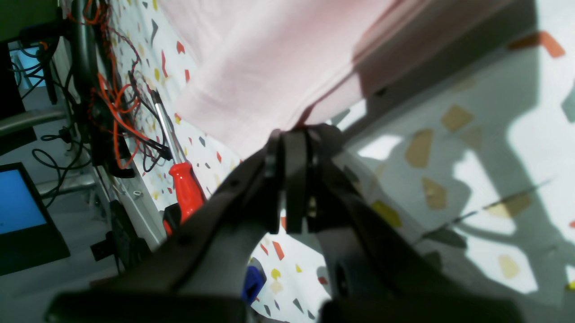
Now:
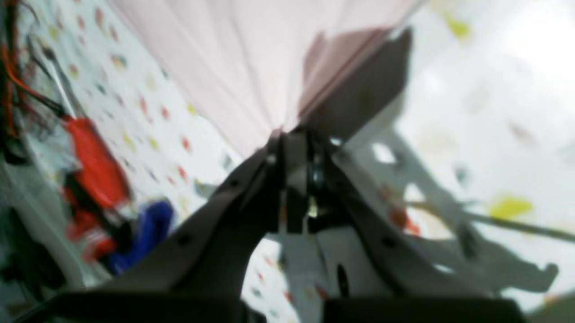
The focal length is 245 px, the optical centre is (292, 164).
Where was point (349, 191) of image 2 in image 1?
on the gripper
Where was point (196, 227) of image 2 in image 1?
on the gripper
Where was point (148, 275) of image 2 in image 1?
on the gripper
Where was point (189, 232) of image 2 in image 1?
on the gripper
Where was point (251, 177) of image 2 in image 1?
on the gripper
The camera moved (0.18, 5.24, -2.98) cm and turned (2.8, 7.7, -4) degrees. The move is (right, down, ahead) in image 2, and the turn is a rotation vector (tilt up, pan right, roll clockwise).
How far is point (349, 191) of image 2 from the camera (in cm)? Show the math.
In image 1: it moves with the camera, so can't triangulate
Depth ≈ 8.1 cm
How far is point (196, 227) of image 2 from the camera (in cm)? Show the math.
In image 1: it moves with the camera, so can't triangulate
Depth ≈ 6.5 cm
